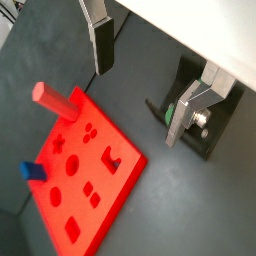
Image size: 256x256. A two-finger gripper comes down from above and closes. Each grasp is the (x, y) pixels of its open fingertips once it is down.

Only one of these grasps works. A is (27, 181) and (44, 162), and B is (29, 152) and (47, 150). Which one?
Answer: A

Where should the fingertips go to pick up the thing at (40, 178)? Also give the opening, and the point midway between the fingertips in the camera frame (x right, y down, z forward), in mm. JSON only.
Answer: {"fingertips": [[31, 159], [40, 185]], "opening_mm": 66, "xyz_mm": [-215, 78, 375]}

